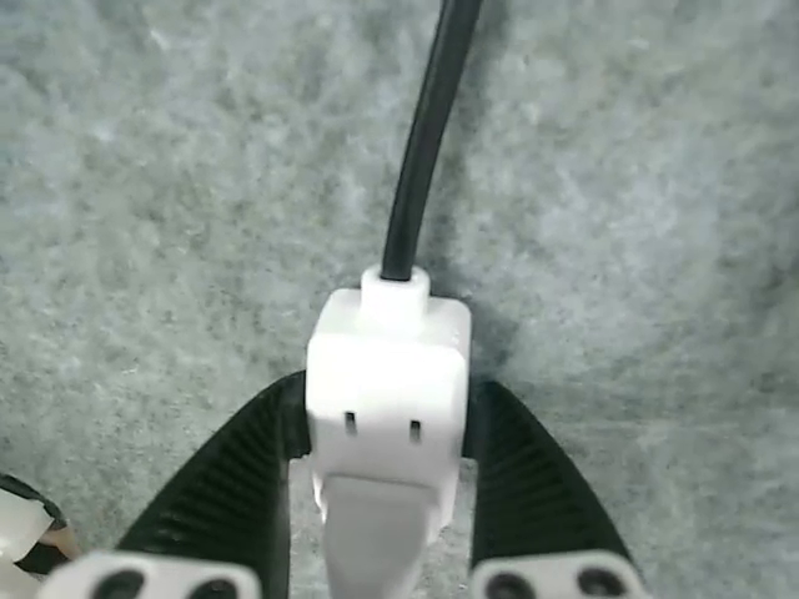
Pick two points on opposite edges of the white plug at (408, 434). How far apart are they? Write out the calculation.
Physical span ≈ 2.9 cm
Opposite edges: (311, 429), (462, 437)
Span in the image = √((462 − 311)² + (437 − 429)²) = 151 px
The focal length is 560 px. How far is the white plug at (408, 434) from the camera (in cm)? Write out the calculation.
Depth = focal length × physical span / span in the image = 560 × 2.9 / 151 = 10.8 cm
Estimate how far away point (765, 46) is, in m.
0.077
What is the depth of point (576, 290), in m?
0.104
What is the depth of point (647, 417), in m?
0.117
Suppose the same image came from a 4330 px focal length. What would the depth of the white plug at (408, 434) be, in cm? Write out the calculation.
Depth = focal length × physical span / span in the image = 4330 × 2.9 / 151 = 83.2 cm
